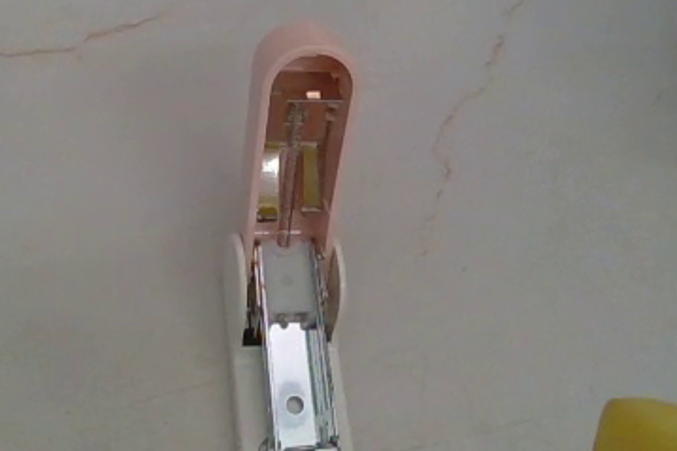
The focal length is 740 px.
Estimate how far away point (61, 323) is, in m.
0.189
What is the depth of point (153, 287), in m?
0.199
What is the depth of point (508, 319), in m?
0.211
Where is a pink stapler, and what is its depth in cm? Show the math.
Position in the image: (285, 267)
Edges: (225, 267), (344, 268)
Span in the image = √((344 - 225)² + (268 - 267)²) = 119 px
Actual span ≈ 3.0 cm
Distance = focal length × actual span / span in the image = 740 × 3.0 / 119 = 18.7 cm
